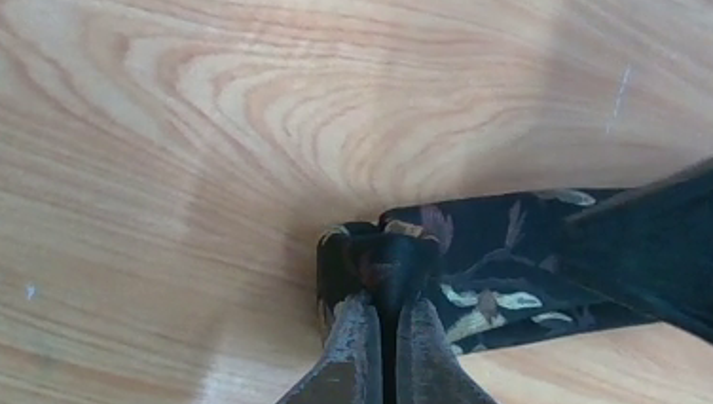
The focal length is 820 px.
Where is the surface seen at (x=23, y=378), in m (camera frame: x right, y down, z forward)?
(-0.061, 0.033, 0.154)

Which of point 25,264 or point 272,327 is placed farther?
point 272,327

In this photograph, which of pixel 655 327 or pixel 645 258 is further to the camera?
pixel 655 327

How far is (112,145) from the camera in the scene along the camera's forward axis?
16.2 cm

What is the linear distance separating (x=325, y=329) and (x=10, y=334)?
63mm

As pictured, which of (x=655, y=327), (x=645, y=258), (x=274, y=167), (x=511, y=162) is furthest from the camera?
(x=655, y=327)

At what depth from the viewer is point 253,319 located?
0.582ft

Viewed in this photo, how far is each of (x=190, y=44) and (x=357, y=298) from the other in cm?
6.5

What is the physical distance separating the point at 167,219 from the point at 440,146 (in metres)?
0.070

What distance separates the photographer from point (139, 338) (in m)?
0.165

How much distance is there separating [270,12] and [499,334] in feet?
0.308

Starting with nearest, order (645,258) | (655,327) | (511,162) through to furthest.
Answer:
1. (645,258)
2. (511,162)
3. (655,327)

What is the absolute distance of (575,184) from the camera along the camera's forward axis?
0.226 metres

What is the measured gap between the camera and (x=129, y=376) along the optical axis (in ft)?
0.538

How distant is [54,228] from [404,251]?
0.067 meters

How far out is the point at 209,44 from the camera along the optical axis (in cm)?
17.2

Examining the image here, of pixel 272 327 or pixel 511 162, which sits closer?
pixel 272 327

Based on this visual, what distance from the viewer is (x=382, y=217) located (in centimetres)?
19.1

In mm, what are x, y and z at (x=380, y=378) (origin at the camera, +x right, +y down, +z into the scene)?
(3, 23, 109)

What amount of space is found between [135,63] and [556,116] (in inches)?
4.47

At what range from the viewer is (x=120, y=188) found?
6.41 inches

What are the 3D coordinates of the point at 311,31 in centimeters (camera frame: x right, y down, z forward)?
(-1.0, -3.8, 18.4)

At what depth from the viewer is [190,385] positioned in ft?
0.559
